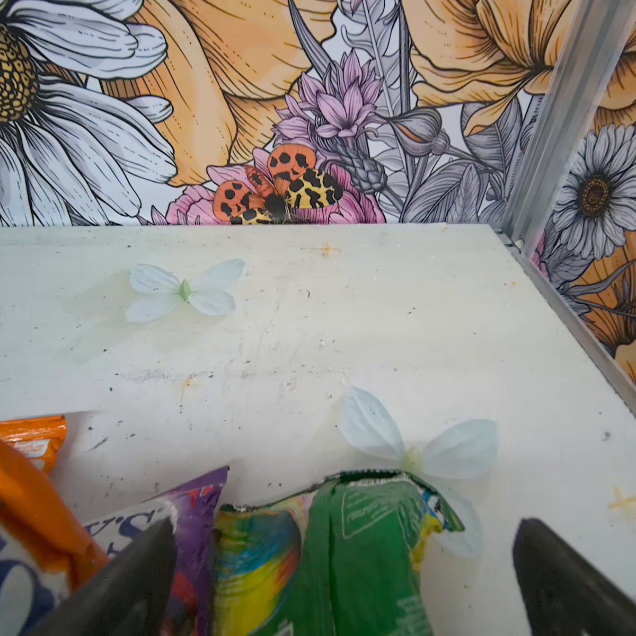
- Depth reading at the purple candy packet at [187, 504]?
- 17 centimeters
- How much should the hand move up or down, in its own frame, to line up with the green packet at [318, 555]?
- 4 centimeters down
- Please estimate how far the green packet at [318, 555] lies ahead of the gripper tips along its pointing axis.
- 2 centimeters
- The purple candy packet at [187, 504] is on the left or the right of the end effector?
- left
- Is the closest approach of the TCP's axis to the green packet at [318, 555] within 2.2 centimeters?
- no
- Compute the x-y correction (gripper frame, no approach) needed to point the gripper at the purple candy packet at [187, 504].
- 7 centimeters left, 5 centimeters down
